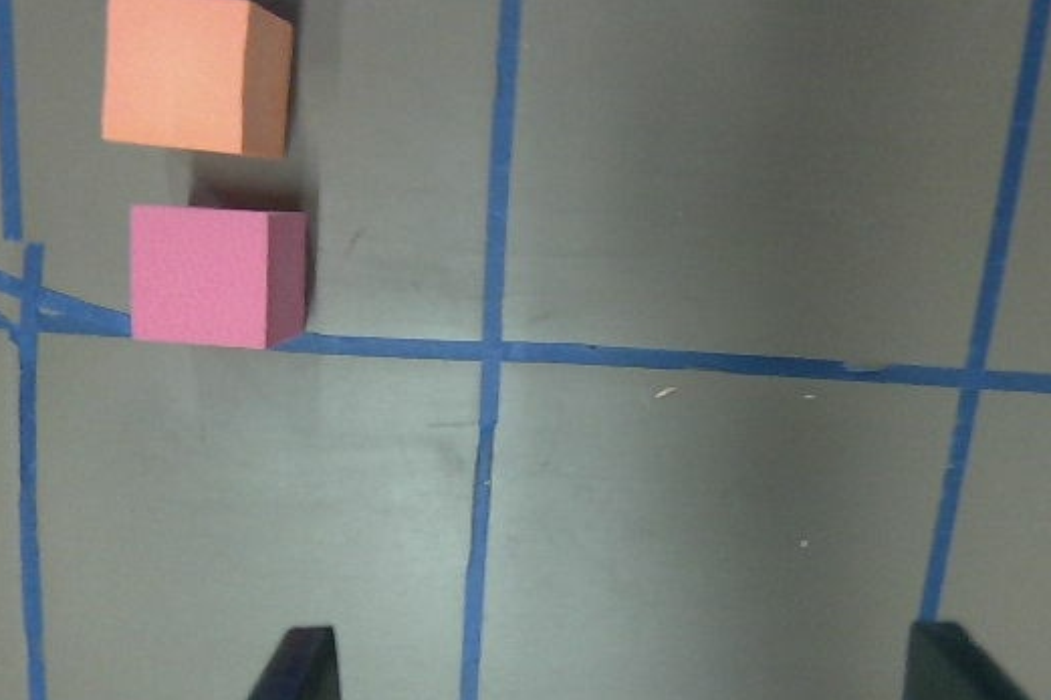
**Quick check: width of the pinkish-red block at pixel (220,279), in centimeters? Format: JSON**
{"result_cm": 7.7}

